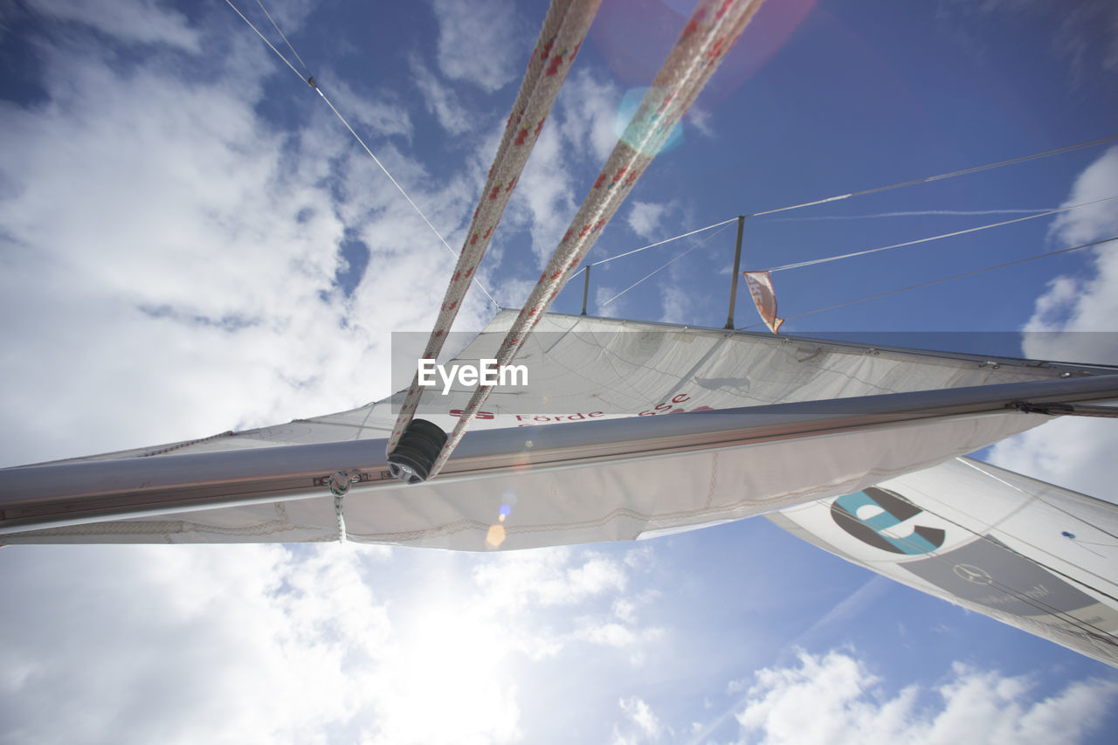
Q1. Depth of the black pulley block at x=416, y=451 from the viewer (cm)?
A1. 50.5

